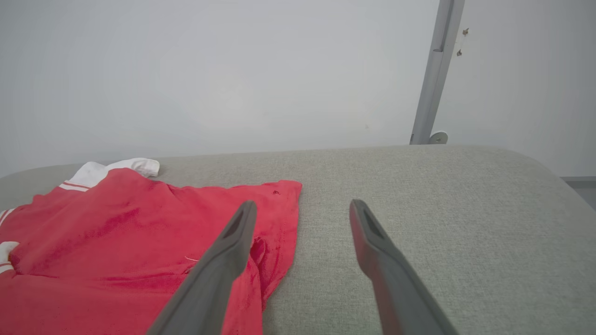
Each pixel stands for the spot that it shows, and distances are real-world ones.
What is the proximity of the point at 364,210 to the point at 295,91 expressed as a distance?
1.427ft

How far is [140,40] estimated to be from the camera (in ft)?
1.46

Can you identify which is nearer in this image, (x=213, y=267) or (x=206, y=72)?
(x=213, y=267)

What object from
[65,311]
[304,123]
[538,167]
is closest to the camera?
[65,311]

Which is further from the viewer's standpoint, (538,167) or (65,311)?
(538,167)

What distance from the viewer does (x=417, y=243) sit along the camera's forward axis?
22.7 centimetres

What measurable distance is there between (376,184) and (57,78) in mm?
713

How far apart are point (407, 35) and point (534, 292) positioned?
423mm

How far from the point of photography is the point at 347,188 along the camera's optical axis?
29.8cm

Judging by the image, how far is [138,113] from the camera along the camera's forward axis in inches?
21.23

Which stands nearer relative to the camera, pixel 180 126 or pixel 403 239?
pixel 403 239

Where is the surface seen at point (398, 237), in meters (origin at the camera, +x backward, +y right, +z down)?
(-0.234, 0.104, 0.073)

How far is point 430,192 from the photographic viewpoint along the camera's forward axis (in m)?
0.28

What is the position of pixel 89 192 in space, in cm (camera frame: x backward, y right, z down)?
(-29.7, -27.6, 3.5)

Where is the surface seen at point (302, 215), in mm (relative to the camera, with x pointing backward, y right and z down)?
(-267, 7, 57)

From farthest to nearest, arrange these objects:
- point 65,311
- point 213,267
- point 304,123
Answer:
point 304,123 → point 65,311 → point 213,267

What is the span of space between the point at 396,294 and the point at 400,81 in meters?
0.49

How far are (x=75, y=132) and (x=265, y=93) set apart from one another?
0.52 metres

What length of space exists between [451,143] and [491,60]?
21.2 centimetres

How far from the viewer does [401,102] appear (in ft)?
1.61

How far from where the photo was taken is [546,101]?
20.97 inches

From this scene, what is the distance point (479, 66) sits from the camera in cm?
50.2

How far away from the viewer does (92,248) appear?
25.1 cm
